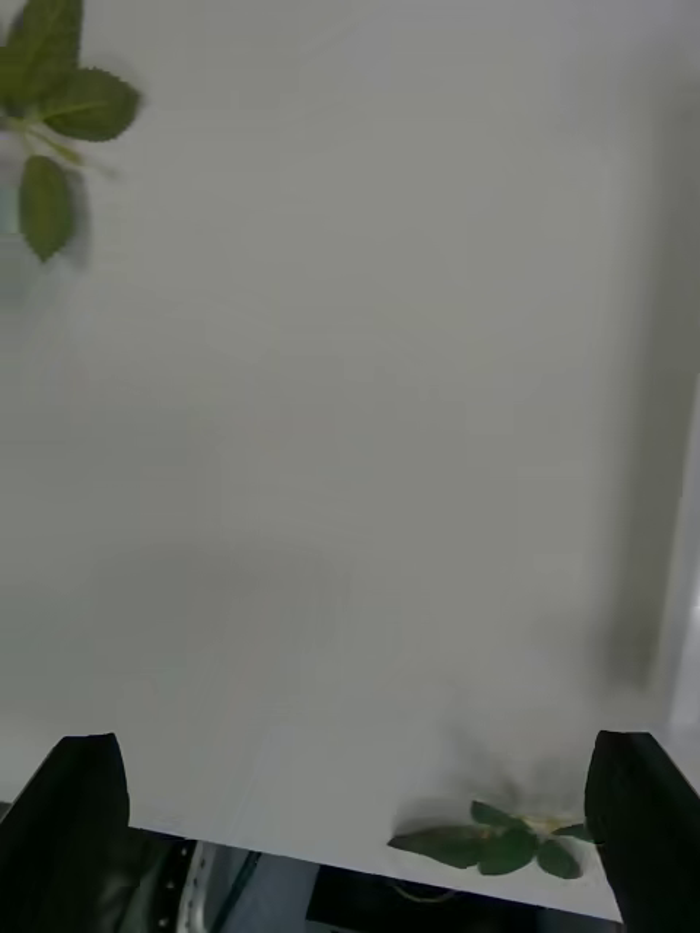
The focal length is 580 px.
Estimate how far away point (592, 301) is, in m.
0.241
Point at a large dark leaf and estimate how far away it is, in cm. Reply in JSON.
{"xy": [458, 847], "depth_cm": 38.2}
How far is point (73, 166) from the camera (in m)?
0.269
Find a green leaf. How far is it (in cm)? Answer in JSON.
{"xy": [47, 219], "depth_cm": 26.9}
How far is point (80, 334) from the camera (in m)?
0.305
